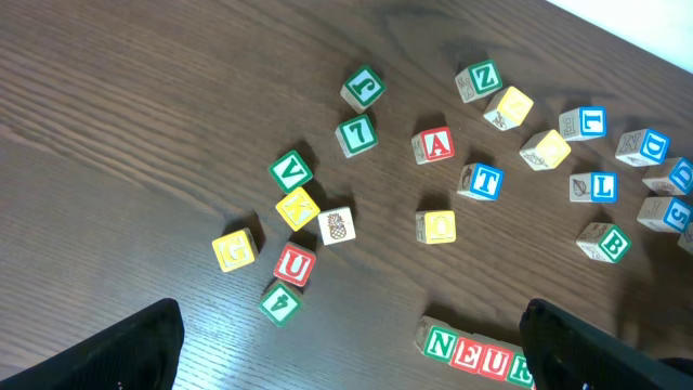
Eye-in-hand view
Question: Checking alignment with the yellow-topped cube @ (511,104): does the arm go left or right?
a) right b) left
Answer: a

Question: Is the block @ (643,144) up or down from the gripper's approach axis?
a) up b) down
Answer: b

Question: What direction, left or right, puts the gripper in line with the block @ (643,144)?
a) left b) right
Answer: b

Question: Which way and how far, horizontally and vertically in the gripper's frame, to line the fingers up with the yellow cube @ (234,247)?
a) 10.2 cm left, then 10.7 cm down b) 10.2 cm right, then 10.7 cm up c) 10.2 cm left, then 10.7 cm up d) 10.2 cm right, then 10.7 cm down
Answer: a

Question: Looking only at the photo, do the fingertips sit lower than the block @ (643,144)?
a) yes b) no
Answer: a

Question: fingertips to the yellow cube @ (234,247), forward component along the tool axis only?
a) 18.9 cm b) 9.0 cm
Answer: a

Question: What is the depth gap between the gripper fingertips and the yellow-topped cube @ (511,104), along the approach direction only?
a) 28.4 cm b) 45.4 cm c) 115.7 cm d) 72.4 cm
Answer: a

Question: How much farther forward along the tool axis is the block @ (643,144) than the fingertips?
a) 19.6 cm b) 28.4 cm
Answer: b

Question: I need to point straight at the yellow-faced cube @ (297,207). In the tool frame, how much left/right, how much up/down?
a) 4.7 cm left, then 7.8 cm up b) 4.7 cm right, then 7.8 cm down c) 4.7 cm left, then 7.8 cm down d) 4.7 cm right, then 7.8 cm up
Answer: c

